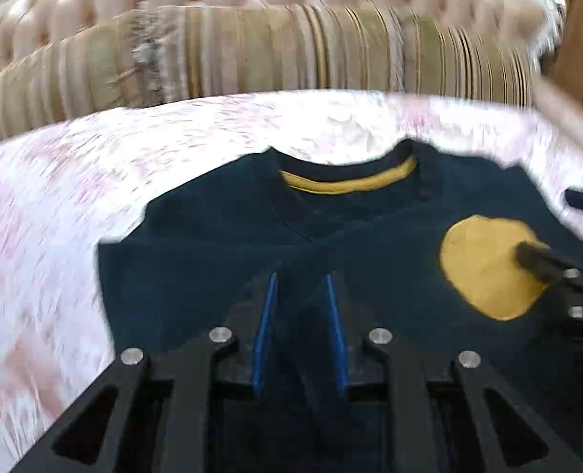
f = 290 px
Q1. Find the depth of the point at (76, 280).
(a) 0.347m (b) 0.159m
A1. (b) 0.159m

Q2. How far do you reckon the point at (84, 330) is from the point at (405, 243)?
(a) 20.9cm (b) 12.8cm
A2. (a) 20.9cm

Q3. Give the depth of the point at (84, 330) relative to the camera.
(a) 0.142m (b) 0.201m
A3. (a) 0.142m

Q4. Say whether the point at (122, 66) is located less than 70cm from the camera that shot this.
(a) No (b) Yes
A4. (b) Yes

